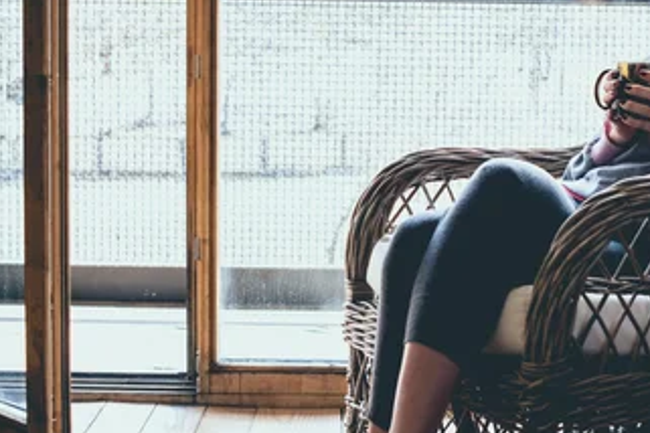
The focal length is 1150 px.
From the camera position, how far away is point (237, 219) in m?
2.60

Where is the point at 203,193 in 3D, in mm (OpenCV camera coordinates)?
(-266, -51, 2538)

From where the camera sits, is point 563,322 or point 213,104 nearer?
point 563,322

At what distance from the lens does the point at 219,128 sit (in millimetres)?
2554

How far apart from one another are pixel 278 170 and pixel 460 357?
1126 mm

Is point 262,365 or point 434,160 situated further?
point 262,365

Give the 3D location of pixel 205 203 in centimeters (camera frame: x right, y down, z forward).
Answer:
(-26, -3, 254)

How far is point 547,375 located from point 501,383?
8cm

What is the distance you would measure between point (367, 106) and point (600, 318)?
117 centimetres

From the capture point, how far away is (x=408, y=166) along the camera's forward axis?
1968mm

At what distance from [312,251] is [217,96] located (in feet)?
1.35

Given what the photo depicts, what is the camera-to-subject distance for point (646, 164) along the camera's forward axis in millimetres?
1802

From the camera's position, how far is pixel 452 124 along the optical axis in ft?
8.46

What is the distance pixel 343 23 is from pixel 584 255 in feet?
4.04

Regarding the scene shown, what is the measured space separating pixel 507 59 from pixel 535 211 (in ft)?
3.30

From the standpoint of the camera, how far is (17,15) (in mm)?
2194

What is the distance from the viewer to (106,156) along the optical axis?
8.91ft

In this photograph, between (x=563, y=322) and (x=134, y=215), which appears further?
(x=134, y=215)

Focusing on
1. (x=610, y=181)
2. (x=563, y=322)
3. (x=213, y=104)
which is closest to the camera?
(x=563, y=322)

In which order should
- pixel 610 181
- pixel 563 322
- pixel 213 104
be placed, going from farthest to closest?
pixel 213 104, pixel 610 181, pixel 563 322

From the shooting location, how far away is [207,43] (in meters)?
2.49

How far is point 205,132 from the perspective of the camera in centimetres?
252

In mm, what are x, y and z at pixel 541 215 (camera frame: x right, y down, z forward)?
(306, -1, 1619)
